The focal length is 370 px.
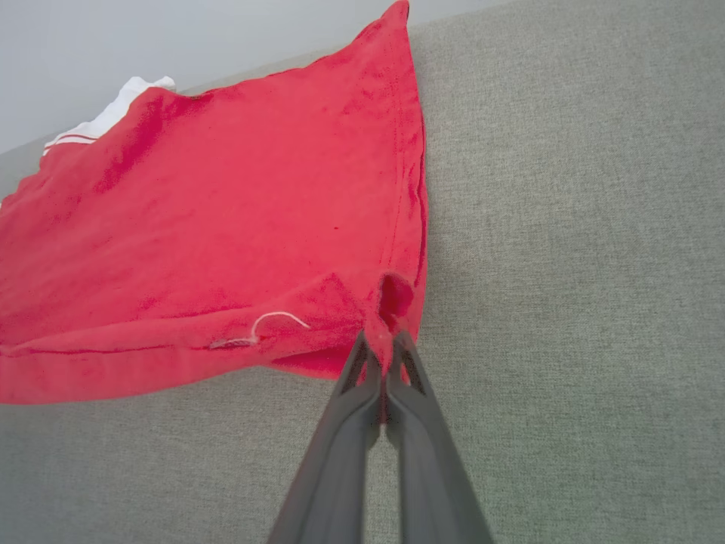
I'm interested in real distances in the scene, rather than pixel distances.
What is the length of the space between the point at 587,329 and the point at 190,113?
341 mm

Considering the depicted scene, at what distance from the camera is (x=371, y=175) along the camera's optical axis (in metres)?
0.230

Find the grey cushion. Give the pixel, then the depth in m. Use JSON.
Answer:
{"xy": [650, 265], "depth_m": 0.172}

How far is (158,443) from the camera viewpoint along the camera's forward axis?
221mm

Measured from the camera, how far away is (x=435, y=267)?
205mm

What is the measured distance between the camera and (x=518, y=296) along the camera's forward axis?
184 mm

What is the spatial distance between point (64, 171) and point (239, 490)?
1.005 feet

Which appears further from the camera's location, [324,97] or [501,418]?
[324,97]

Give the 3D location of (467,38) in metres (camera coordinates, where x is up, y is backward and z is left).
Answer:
(0.180, -0.284, -0.081)

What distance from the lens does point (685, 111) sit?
201 mm

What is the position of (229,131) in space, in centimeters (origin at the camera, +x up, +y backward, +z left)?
(11.0, -29.6, 10.4)

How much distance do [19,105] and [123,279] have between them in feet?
2.052

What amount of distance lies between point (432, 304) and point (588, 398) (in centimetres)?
8.2

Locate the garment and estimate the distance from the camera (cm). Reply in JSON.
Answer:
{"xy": [198, 226], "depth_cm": 26.0}

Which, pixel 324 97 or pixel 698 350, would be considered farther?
pixel 324 97

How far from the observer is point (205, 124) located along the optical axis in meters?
0.313

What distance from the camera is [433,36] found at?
0.298 meters

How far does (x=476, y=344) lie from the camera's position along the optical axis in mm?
183

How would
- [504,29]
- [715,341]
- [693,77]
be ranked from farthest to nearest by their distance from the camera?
[504,29] → [693,77] → [715,341]
